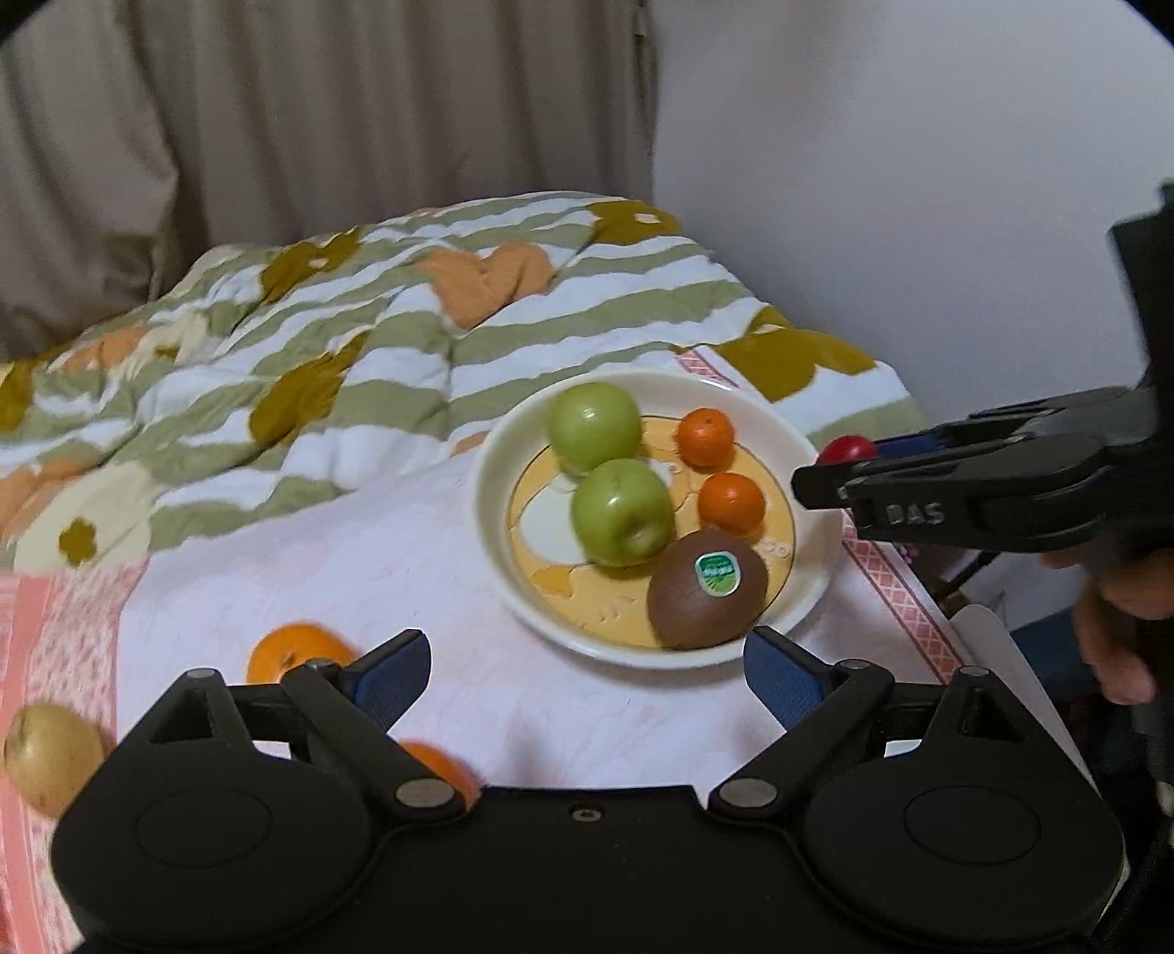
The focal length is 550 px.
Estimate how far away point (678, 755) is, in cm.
23.4
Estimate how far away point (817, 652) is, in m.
0.264
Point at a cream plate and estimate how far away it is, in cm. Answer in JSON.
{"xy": [515, 442], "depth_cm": 32.3}
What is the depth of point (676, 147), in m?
1.057
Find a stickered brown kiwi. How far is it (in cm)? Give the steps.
Position in the image: (706, 588)
Edge pixels: (646, 608), (766, 568)
Size in pixels = √((766 - 646)² + (608 - 568)²) = 126 px
True size ≈ 5.9 cm
Depth = focal length × true size / size in pixels = 550 × 5.9 / 126 = 25.8 cm
